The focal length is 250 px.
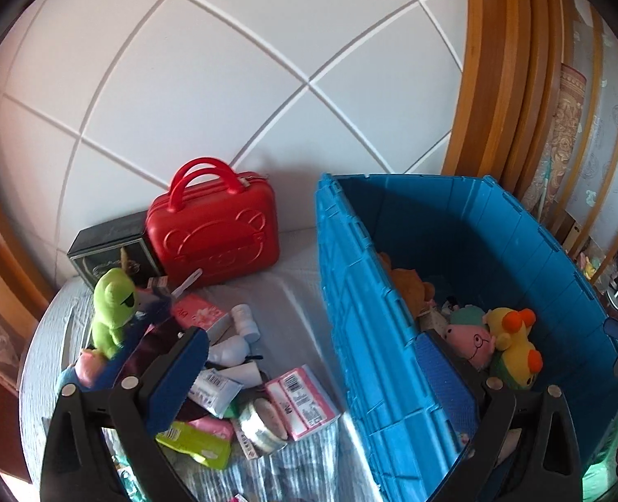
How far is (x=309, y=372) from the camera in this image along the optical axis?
0.414 meters

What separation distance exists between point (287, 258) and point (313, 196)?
0.195m

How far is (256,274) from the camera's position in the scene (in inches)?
24.96

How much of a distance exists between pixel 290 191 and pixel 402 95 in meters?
0.421

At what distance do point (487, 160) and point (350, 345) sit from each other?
0.705m

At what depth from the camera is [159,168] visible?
1.752 ft

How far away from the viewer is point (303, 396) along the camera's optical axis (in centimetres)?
37.7

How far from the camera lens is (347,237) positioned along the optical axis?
0.996 ft

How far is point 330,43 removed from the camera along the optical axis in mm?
436

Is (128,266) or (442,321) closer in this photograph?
(442,321)

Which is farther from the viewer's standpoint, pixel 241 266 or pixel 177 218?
pixel 241 266

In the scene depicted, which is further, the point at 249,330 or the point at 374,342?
the point at 249,330

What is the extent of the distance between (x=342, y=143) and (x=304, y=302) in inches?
16.61

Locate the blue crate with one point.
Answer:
[536, 242]

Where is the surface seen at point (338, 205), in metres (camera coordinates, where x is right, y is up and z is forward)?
(0.040, 0.061, 0.338)

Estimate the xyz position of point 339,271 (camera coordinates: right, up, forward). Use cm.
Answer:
(4.0, -2.7, 32.7)

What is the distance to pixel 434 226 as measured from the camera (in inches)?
20.48

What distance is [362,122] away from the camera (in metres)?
0.598
